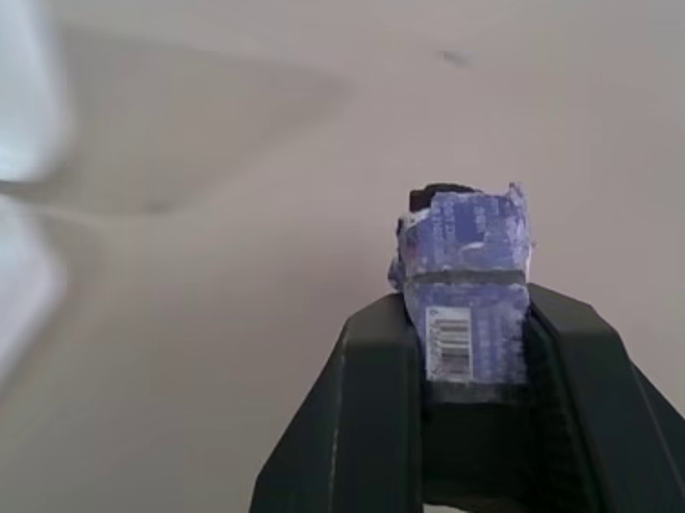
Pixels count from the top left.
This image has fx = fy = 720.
Question: Which one is farther, camera-wise: point 42,283 or point 354,414? Tell me briefly.
Answer: Point 42,283, it's more distant.

